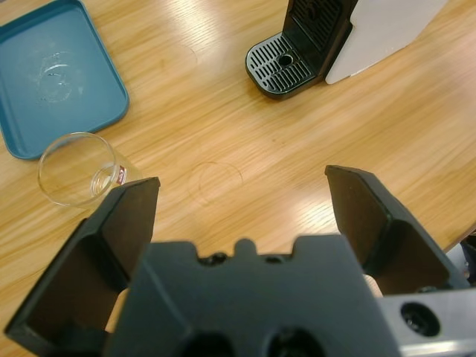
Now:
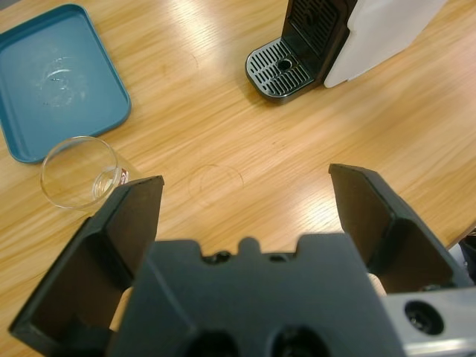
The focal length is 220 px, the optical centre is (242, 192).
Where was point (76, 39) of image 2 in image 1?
[73, 33]
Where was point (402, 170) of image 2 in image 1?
[404, 169]
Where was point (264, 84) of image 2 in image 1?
[264, 80]
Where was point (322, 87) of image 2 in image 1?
[323, 83]
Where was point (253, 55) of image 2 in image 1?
[254, 50]
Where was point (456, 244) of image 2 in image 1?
[457, 244]
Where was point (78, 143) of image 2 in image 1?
[76, 140]
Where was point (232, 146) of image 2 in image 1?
[231, 143]
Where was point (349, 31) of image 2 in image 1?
[352, 26]
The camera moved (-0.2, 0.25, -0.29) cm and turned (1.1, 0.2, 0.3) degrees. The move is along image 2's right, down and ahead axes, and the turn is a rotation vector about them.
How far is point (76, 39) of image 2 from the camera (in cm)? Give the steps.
Same point in image 1: (73, 33)
Lens distortion: too large to triangulate
Depth by eye ≈ 33.6 cm
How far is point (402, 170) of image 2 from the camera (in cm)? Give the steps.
Same point in image 1: (404, 169)
Lens distortion: small
Without the rotation = (404, 169) rotated by (-1.1, -0.2, -0.3) degrees = (402, 172)
Shift in y = 172 - 170 = 2 px, too small to triangulate
Depth by eye ≈ 31.3 cm
